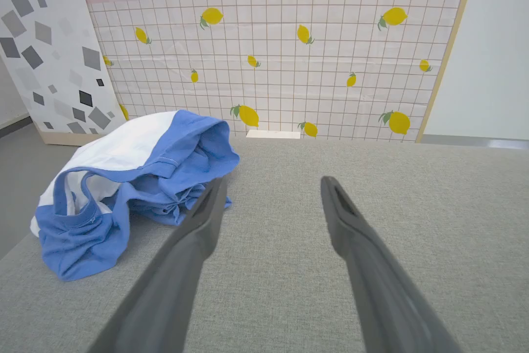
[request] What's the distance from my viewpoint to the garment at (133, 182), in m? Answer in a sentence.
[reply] Relative to the camera, the garment at (133, 182) sits at a depth of 0.287 m.
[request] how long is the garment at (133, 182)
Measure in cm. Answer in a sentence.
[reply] Lengthwise, the garment at (133, 182) comes in at around 25.8 cm.
